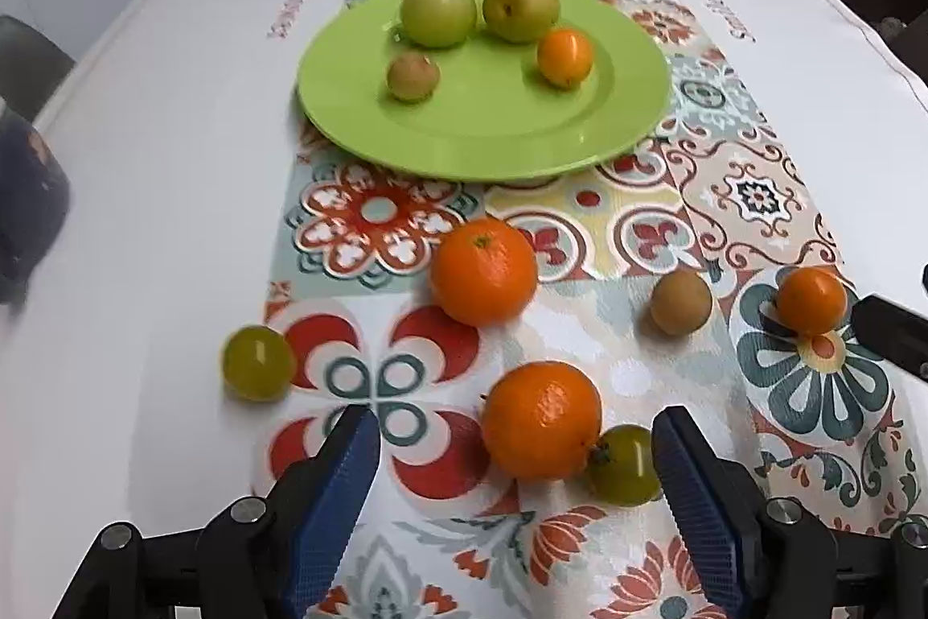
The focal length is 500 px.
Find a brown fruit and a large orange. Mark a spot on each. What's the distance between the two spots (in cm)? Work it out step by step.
Brown fruit: at (680, 301), depth ≈ 18.1 cm
Large orange: at (483, 271), depth ≈ 17.0 cm
Gap in the image plane ≈ 7.5 cm
Depth gap = 18.1 - 17.0 = 1.1 cm
Straight-line distance = sqrt(gap in the image plane^2 + depth gap^2) = sqrt(7.5^2 + 1.1^2) = 7.6 cm
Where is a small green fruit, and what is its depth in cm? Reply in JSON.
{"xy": [624, 464], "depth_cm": 14.5}
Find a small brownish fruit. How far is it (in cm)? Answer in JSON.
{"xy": [411, 76], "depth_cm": 23.3}
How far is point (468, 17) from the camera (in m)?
0.267
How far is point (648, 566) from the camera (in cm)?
14.9
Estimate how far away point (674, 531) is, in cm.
15.6
